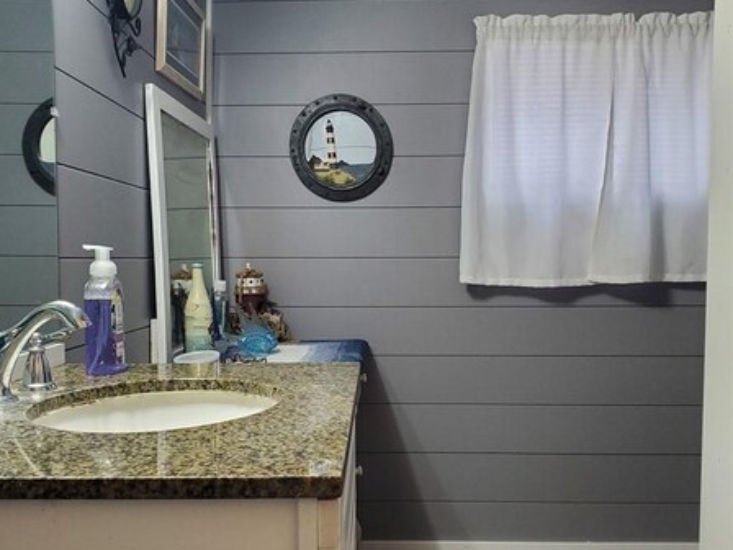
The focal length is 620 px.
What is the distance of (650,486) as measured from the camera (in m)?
2.43

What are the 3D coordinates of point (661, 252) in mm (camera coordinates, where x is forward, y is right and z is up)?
(2372, 1135, 84)

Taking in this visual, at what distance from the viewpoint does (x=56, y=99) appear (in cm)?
133

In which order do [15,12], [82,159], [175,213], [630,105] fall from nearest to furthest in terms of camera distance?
[15,12]
[82,159]
[175,213]
[630,105]

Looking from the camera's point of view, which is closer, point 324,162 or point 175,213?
point 175,213

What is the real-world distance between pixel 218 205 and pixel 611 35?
1.62 metres

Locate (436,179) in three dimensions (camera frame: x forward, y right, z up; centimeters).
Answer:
(245, 27, 37)

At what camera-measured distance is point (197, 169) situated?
2217 mm

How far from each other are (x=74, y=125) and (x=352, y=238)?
48.0 inches

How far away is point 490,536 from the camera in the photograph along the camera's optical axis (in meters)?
2.45

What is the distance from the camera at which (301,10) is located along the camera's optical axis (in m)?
2.44

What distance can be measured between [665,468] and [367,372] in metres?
1.25

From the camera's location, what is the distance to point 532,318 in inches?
96.2

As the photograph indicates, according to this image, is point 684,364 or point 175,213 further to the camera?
point 684,364

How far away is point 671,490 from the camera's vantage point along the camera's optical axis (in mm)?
2424

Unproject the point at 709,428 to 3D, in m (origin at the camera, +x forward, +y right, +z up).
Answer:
(0.92, 0.52, -0.23)

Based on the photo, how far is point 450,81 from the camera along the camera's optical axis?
96.0 inches

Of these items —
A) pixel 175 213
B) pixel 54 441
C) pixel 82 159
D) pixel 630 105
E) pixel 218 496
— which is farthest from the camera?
pixel 630 105

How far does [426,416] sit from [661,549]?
3.54 ft

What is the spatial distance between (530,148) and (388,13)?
75 cm

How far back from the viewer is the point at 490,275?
2.40 metres

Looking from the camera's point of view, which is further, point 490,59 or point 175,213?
point 490,59

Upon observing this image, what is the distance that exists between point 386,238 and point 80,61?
129 cm
